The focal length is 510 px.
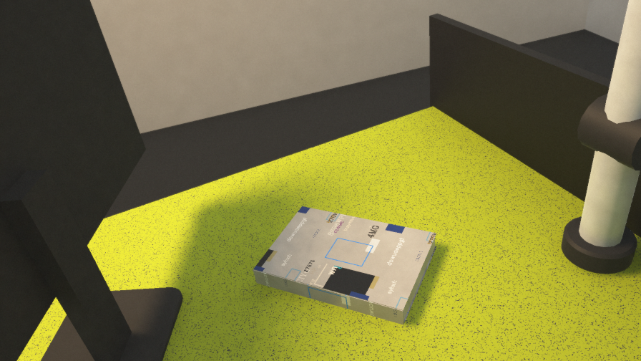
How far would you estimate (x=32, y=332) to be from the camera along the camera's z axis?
0.547 meters

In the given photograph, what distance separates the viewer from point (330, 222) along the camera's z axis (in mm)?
816

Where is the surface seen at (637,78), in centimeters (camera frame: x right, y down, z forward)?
(34.3, -11.0, 55.6)

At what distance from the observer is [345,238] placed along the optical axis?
2.560 ft

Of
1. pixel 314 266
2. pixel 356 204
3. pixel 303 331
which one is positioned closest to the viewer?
pixel 303 331

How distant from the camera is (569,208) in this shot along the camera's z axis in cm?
81.1

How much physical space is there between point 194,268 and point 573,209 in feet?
1.984

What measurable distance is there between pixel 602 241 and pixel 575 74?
245 mm

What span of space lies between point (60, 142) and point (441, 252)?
0.539m

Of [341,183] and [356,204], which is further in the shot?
[341,183]

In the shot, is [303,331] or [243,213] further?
[243,213]

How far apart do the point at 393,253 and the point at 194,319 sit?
0.297 metres

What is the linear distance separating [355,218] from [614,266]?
1.199 ft

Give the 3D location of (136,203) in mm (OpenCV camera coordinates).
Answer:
(-920, 113, 2565)

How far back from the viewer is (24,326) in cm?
53.6

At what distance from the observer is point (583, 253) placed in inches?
27.13

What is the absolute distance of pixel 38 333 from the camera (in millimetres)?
739

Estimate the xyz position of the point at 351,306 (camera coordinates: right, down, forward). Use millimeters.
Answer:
(42, 170, 695)

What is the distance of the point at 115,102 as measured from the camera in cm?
76.7

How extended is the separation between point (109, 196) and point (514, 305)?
573 mm

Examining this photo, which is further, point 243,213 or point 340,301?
point 243,213

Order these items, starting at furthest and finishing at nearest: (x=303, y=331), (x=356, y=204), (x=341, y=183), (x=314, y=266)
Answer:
1. (x=341, y=183)
2. (x=356, y=204)
3. (x=314, y=266)
4. (x=303, y=331)

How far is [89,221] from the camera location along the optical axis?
0.671m
